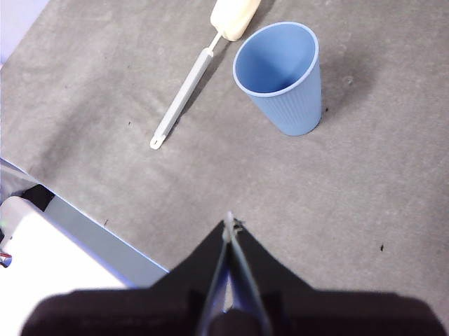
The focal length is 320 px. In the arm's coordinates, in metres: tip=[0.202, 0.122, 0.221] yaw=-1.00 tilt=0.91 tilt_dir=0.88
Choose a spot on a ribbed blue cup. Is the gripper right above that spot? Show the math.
Ribbed blue cup: pixel (276, 62)
Going straight down, the gripper lands at: (306, 287)
Error right in the picture ~ 0.002 m
Error up in the picture ~ 0.225 m
Picture right, in the arm's axes = (cos(yaw), sin(yaw)) = (cos(-1.00), sin(-1.00)) = (0.540, -0.841)
Picture up, in the arm's axes = (-sin(yaw), cos(yaw)) = (0.841, 0.540)
Move = error right * picture right + error up * picture up = 0.002 * (0.540, -0.841) + 0.225 * (0.841, 0.540) = (0.190, 0.120) m
Target = tip + move = (0.202, 0.122) + (0.190, 0.120) = (0.392, 0.242) m
Distance to move = sqrt(0.190**2 + 0.120**2) = 0.225 m
Lined up (within 0.02 m)? 0.225 >= 0.02, so no
